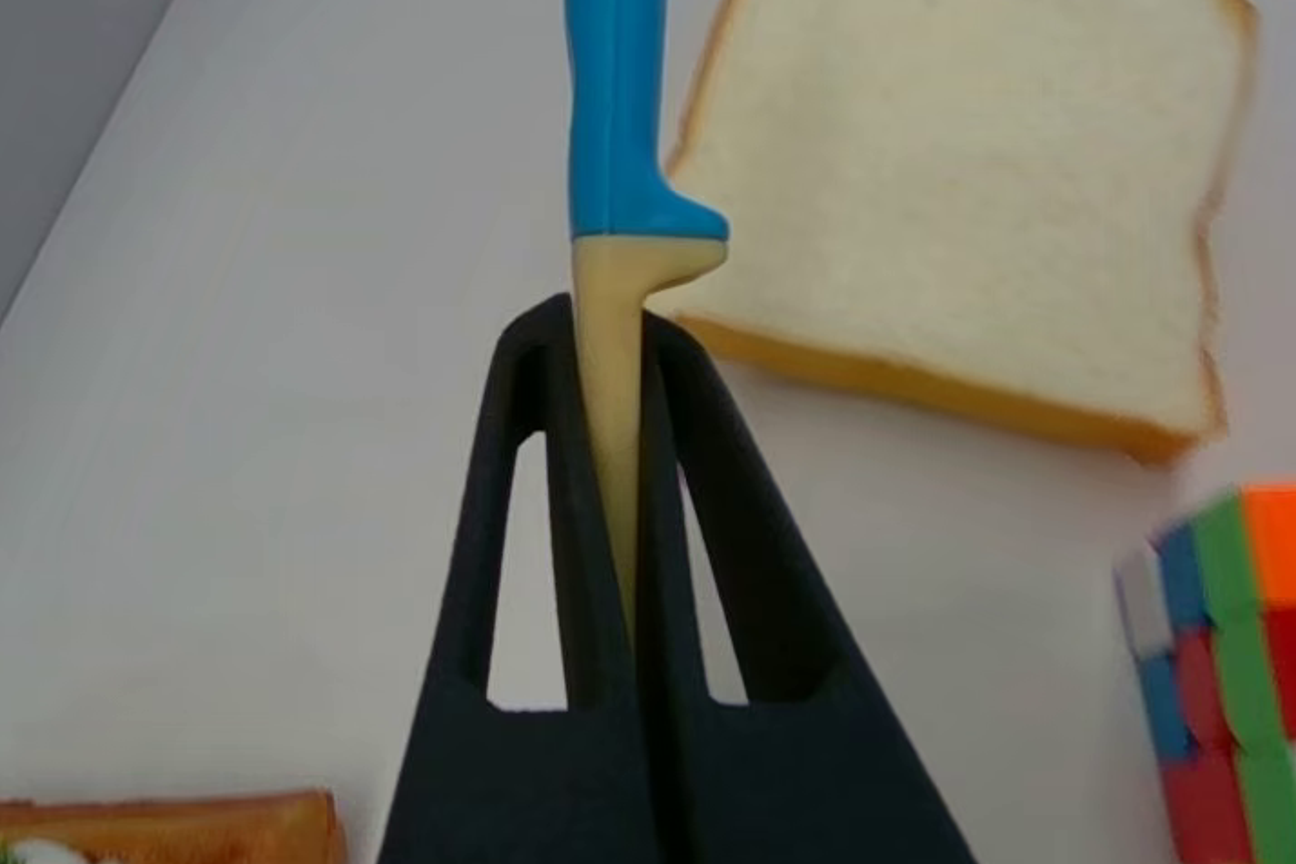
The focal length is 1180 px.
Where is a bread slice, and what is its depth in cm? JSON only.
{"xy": [973, 117], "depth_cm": 23.2}
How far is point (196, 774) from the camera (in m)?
0.251
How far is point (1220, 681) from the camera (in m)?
0.178
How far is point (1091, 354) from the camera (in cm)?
21.3
